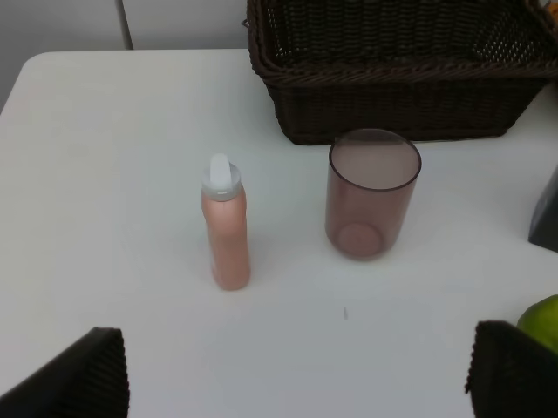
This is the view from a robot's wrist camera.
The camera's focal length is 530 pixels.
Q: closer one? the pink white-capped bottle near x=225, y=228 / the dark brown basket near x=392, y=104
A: The closer one is the pink white-capped bottle.
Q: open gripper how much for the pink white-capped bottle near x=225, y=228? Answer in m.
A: 0.030 metres wide.
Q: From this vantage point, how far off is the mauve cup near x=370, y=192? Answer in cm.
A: The mauve cup near x=370, y=192 sits about 38.2 centimetres away.
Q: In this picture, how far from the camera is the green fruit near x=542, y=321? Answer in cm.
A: Around 36.4 centimetres.
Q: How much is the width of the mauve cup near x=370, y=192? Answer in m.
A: My estimate is 0.064 metres.
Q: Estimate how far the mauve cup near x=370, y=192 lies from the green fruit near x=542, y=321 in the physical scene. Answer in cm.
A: 14.4 centimetres
